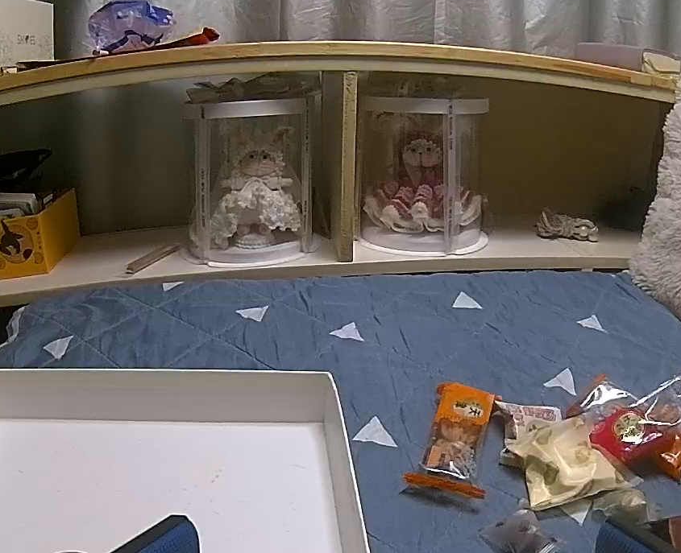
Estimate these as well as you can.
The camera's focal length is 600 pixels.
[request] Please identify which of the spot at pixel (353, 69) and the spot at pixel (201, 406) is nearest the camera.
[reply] the spot at pixel (201, 406)
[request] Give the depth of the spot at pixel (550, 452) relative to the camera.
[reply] ~43.6 cm
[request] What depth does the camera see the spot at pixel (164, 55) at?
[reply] ~64.8 cm
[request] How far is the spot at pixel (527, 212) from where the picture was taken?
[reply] ~102.8 cm
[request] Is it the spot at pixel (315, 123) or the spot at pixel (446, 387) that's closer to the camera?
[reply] the spot at pixel (446, 387)
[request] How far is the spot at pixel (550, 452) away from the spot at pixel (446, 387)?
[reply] ~11.1 cm
